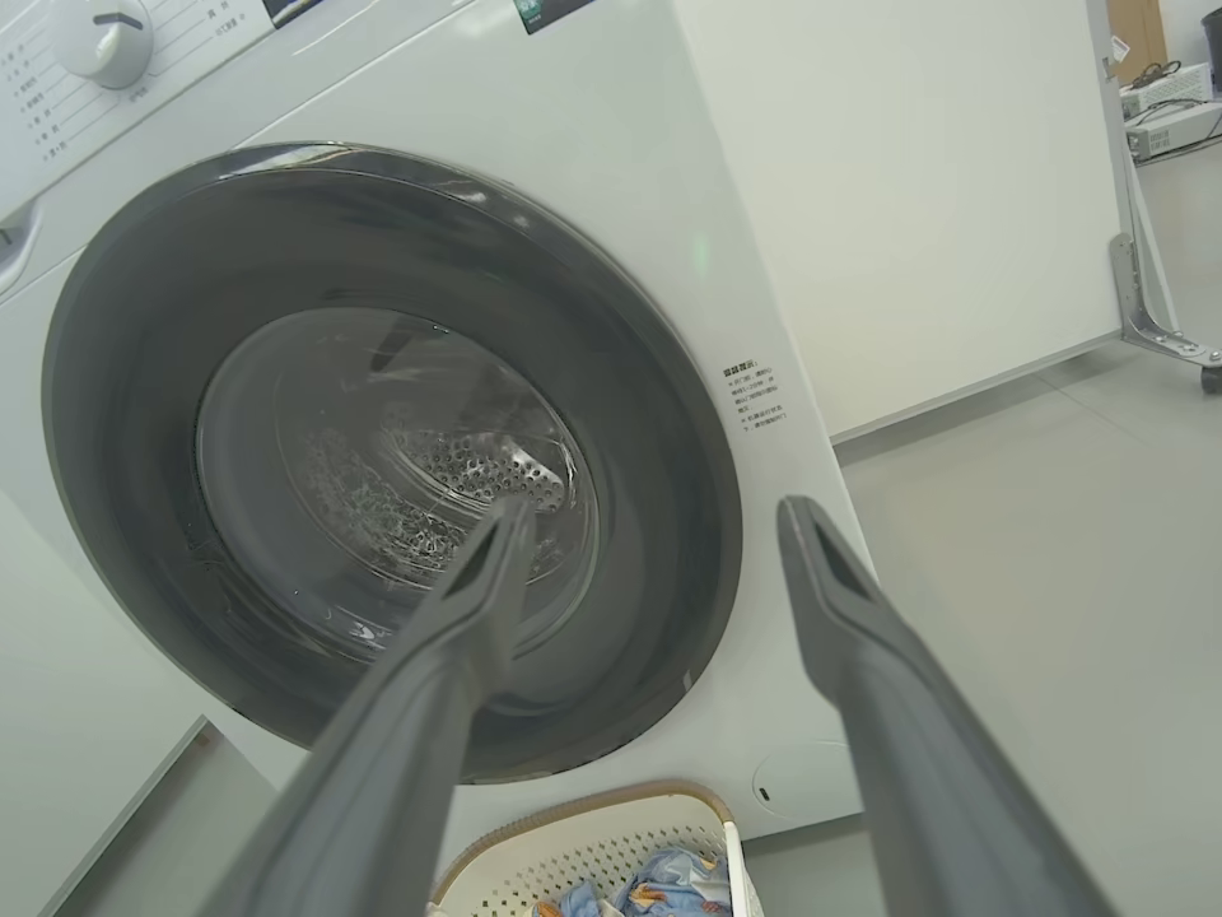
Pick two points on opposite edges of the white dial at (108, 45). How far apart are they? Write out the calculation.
True span ≈ 5.2 cm
Opposite edges: (55, 45), (153, 45)
Apparent span = 153 - 55 = 98 px
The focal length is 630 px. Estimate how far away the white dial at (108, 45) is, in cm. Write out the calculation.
Distance = focal length × true span / apparent span = 630 × 5.2 / 98 = 33.4 cm
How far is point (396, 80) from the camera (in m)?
0.335
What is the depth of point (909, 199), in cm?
91.8
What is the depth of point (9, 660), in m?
0.914
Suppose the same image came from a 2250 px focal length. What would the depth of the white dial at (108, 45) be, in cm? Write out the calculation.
Distance = focal length × true span / apparent span = 2250 × 5.2 / 98 = 119.4 cm
